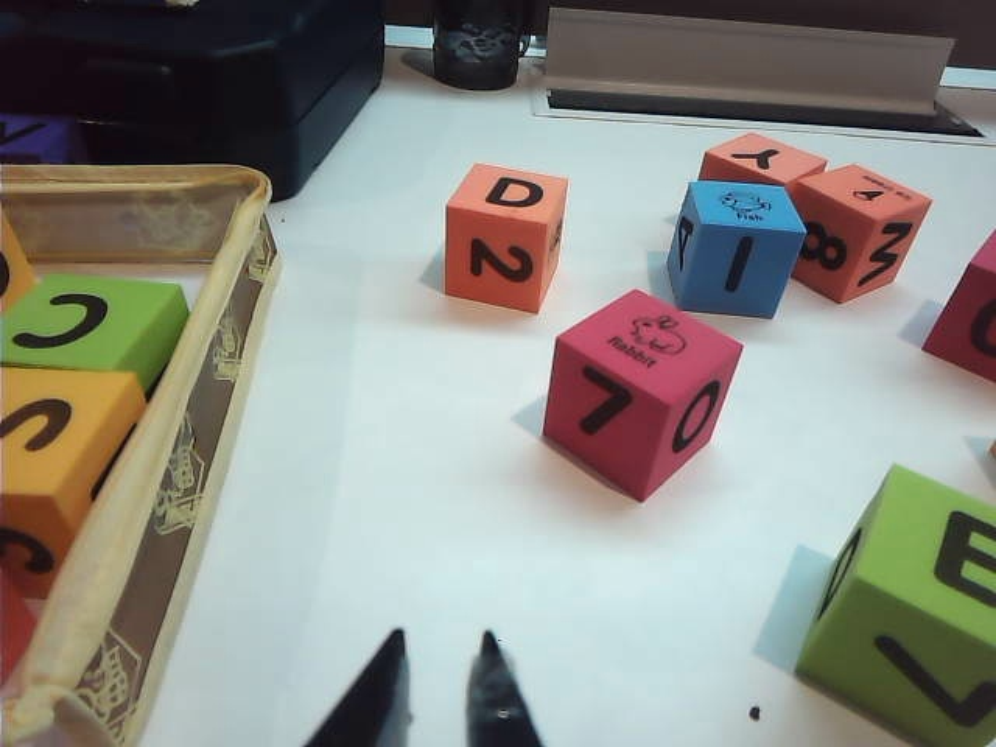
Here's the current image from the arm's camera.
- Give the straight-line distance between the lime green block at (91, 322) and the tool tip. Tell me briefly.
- 20.5 centimetres, roughly.
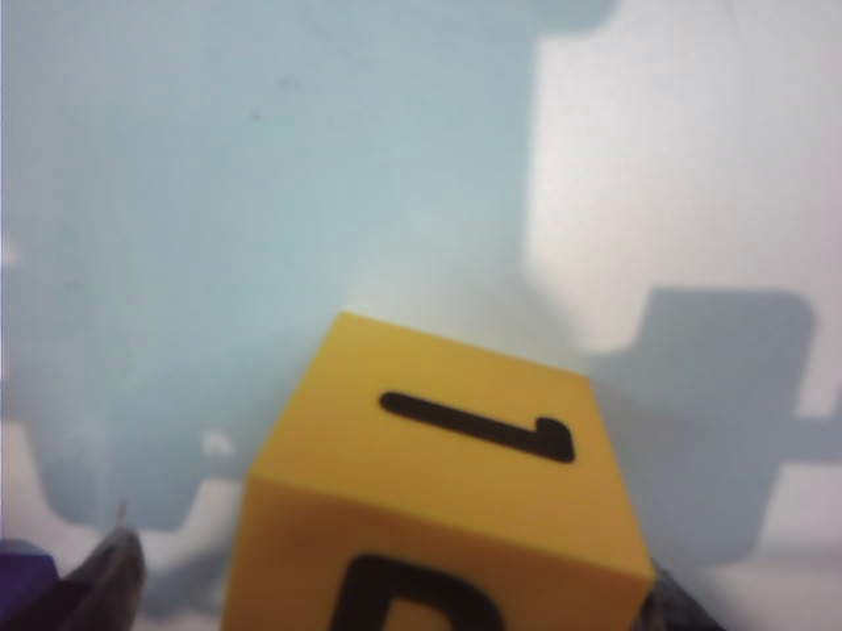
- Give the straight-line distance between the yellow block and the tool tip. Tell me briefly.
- 2.7 centimetres, roughly.
